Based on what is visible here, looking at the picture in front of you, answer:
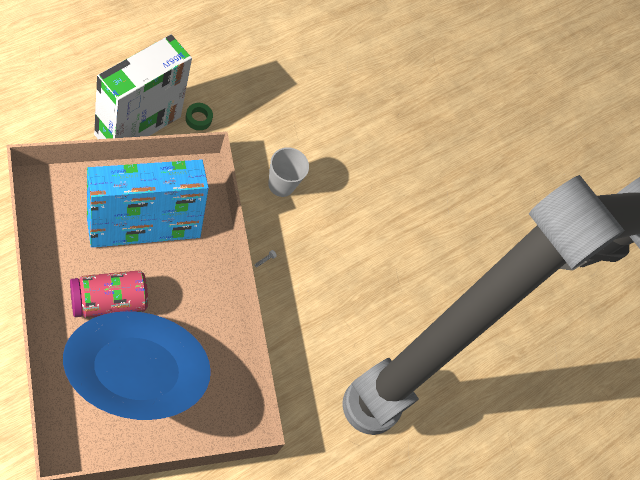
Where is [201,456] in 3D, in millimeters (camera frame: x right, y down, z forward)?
(-193, 353, 1650)

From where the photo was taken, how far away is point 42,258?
5.915 feet

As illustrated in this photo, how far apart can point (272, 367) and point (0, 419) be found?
1.544 ft

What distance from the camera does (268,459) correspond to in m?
1.749

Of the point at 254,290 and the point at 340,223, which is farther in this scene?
the point at 340,223

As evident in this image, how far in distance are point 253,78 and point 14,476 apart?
2.958ft

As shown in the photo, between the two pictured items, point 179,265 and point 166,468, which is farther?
point 179,265

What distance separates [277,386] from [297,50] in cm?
72.7

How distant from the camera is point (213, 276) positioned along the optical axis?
186.2 centimetres

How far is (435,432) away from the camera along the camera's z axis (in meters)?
1.837

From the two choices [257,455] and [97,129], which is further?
[97,129]

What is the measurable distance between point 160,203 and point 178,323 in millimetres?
221

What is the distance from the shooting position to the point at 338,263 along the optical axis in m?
1.934

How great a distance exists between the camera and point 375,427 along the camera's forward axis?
1779mm

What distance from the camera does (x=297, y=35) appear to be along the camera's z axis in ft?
6.993

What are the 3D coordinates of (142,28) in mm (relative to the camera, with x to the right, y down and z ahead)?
(-360, -428, 2053)

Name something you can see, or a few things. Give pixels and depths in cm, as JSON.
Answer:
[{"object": "cup", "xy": [287, 170], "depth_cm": 197.1}]

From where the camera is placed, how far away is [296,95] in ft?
6.789
